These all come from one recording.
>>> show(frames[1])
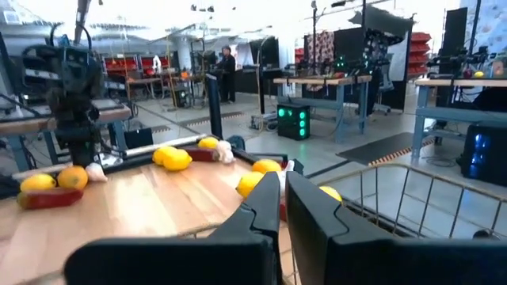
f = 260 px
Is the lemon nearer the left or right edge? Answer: left
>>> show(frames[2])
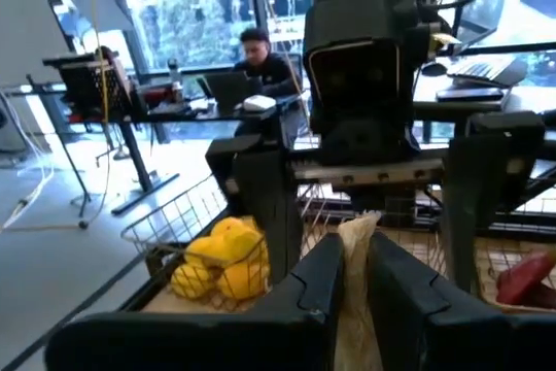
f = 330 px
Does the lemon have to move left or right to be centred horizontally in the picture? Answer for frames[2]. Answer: right
